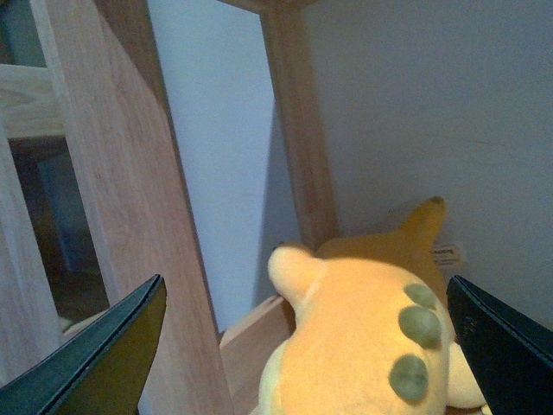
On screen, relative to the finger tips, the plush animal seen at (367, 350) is lower.
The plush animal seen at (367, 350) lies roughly 10.0 centimetres from the fingertips.
